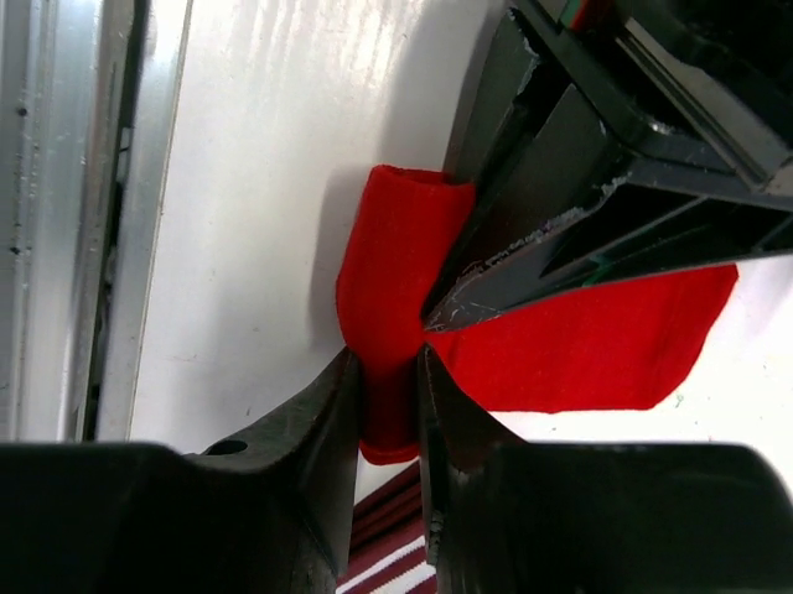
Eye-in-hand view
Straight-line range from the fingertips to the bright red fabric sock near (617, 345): 95 mm.
